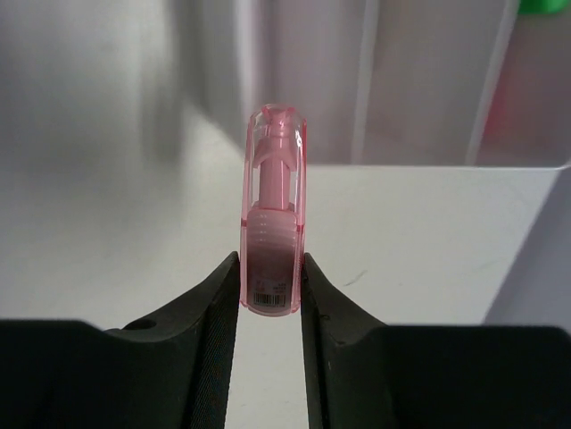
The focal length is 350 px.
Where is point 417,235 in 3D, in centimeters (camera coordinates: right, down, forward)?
(13.7, 1.6, 36.2)

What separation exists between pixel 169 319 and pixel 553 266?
56.0 cm

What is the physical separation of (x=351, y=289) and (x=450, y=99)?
22.7 centimetres

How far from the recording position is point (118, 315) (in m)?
0.253

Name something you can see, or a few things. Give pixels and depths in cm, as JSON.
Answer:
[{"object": "pink highlighter", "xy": [272, 223], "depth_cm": 13.5}]

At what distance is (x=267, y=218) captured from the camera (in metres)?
0.134

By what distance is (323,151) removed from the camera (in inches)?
10.38

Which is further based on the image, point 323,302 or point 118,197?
point 118,197

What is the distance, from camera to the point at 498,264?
0.468 m

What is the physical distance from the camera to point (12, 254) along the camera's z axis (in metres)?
0.203

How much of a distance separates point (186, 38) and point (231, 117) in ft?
0.165

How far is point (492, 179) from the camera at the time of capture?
374 millimetres

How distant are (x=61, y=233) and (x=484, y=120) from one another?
239 millimetres

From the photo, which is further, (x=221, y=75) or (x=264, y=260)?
(x=221, y=75)

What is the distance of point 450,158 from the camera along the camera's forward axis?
174 mm

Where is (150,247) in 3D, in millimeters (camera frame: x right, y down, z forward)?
(-93, 19, 239)

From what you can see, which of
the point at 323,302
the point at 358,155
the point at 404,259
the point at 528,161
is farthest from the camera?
the point at 404,259

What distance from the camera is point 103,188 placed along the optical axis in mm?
208
